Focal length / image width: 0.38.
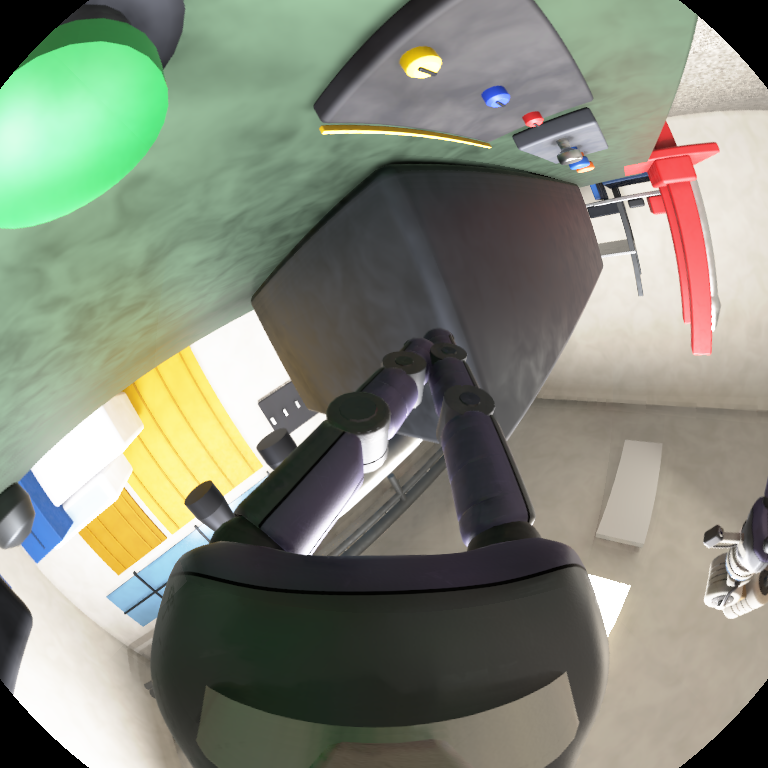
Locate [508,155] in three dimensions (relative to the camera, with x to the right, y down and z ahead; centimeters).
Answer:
(21.1, -38.7, 35.6)

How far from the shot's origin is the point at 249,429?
3.475m

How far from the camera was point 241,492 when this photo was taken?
338.7cm

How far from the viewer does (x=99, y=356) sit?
1.076 ft

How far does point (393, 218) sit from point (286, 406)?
145.93 inches

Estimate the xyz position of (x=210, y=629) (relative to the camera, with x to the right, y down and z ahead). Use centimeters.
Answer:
(-2.4, 3.4, 2.5)

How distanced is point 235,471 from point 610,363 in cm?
580.2

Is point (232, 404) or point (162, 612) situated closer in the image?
point (162, 612)

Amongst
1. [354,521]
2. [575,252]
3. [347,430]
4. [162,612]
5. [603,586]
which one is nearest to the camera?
[162,612]

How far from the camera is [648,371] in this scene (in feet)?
10.659

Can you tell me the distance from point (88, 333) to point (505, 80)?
48.8cm

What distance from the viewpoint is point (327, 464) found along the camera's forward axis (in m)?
0.068

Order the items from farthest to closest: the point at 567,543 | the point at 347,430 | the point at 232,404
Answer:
the point at 232,404, the point at 567,543, the point at 347,430

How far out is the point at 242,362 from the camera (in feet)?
11.169

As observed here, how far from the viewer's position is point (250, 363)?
3.469 meters

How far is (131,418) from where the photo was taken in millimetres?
2126

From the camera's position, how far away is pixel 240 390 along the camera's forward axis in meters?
3.399

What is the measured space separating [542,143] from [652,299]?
4438 millimetres

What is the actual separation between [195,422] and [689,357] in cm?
684.0

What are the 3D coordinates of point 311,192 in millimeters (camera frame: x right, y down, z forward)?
(-82, -217, 275)

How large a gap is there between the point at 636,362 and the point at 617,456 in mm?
1541

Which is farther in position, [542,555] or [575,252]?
[575,252]

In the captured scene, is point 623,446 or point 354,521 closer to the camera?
point 623,446
